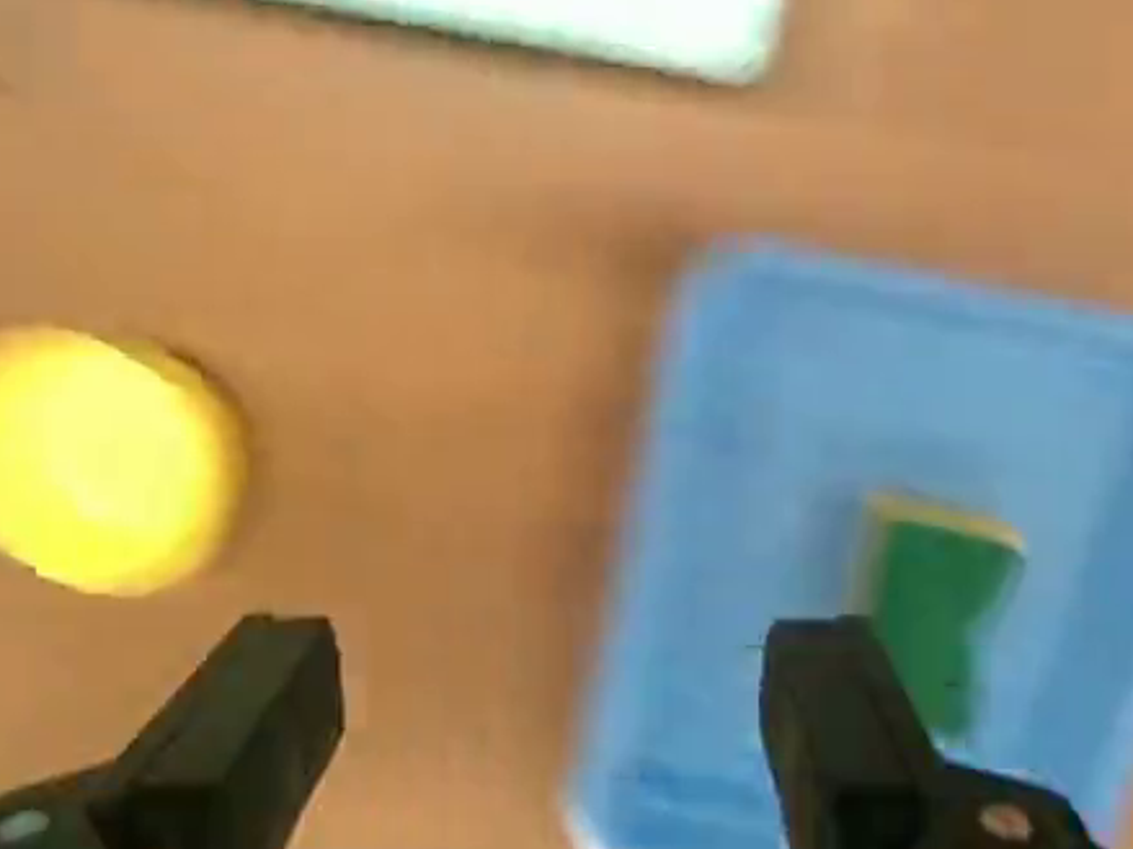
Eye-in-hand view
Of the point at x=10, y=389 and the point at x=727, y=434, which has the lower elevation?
the point at x=727, y=434
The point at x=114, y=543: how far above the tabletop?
about 1.2 in
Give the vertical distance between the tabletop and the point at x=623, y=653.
about 0.8 in
